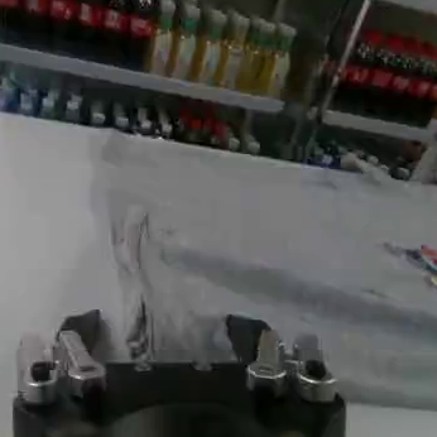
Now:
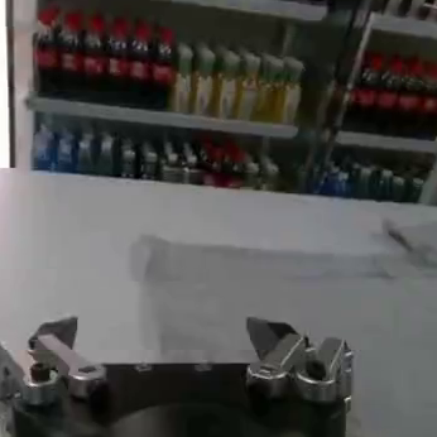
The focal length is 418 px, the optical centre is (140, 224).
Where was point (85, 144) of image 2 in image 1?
[49, 102]
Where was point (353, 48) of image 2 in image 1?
[350, 19]
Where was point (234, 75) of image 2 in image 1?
[220, 36]
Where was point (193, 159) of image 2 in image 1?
[169, 128]
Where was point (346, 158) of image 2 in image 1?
[332, 140]
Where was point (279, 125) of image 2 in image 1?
[264, 98]
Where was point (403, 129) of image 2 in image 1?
[394, 113]
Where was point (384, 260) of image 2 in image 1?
[389, 244]
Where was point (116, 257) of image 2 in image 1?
[35, 214]
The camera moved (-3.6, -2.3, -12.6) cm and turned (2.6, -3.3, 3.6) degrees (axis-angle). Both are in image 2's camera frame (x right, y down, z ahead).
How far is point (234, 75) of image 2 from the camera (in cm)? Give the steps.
Match in image 1: (220, 36)
Lens distortion: small
Corrected for the turn = (220, 36) rotated by (-2.6, 3.3, -3.6) degrees = (232, 51)
Shift in y = 51 - 75 = -24 px
Pixels from centre = 51 - 224 = -173 px
Depth = (focal length · move down - pixels from centre · move ahead) / shift = (418 · (-2.3) - (-173) · (-12.6)) / (-24) = (-961.4 - 2179.8) / (-24) = -3141.2 / (-24) = 130.9 cm
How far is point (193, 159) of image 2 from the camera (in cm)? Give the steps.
Match in image 1: (169, 128)
Lens distortion: small
Corrected for the turn = (169, 128) rotated by (-2.6, 3.3, -3.6) degrees = (187, 145)
Shift in y = 145 - 159 = -14 px
Pixels from centre = 145 - 224 = -79 px
Depth = (focal length · move down - pixels from centre · move ahead) / shift = (418 · (-2.3) - (-79) · (-12.6)) / (-14) = (-961.4 - 995.4) / (-14) = -1956.8 / (-14) = 139.8 cm
